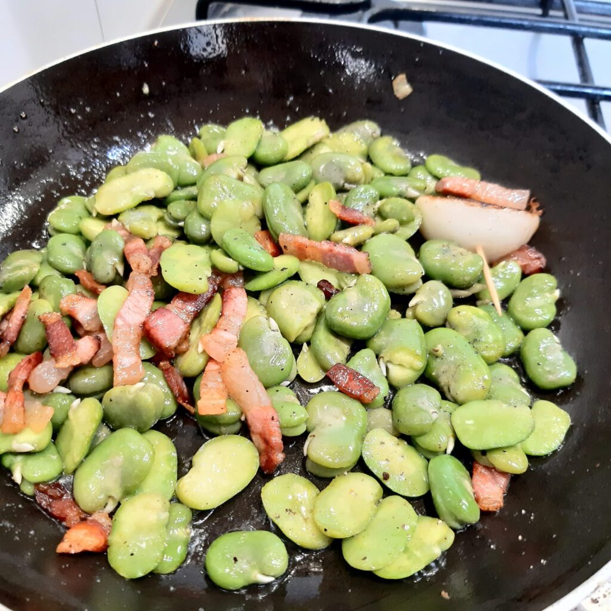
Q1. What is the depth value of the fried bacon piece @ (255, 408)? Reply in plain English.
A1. Roughly 258 mm.

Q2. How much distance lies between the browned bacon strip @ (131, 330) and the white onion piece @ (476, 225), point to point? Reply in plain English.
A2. Somewhere around 126 mm.

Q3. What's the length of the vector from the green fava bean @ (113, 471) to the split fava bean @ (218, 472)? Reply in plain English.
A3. It comes to 31 mm.

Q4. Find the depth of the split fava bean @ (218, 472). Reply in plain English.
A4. The camera is 252 mm from the split fava bean @ (218, 472).

